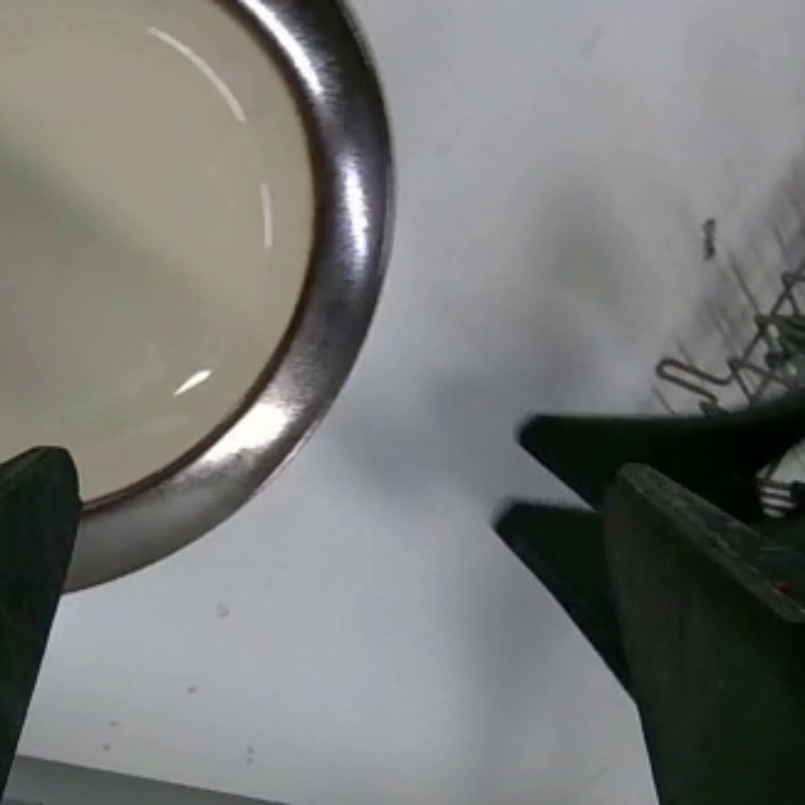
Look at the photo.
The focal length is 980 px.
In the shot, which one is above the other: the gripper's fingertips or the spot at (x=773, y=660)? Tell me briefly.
The gripper's fingertips appear above the spot at (x=773, y=660) in the shot.
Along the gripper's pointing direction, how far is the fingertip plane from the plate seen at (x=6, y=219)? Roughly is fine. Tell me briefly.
That'd be 13cm.
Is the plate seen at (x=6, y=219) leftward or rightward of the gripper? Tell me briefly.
Left.
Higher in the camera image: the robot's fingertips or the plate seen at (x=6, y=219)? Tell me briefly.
In the camera image, the plate seen at (x=6, y=219) appears higher than the robot's fingertips.
